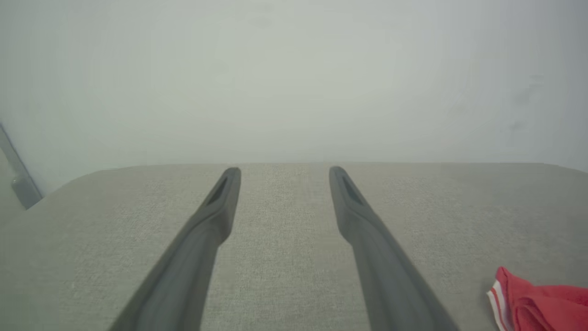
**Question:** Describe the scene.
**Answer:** Two grey gripper fingers reach out over a plain, greyish surface with a pale wall behind it. A crumpled red cloth with some white on it lies at the lower right. The area between the fingers is empty.

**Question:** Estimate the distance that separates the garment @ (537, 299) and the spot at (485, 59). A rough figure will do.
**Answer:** Roughly 583 millimeters.

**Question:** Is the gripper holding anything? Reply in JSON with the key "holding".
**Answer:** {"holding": false}

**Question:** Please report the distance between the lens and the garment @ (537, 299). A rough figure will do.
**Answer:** Roughly 191 millimeters.

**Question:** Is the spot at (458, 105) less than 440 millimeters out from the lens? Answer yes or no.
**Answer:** No.

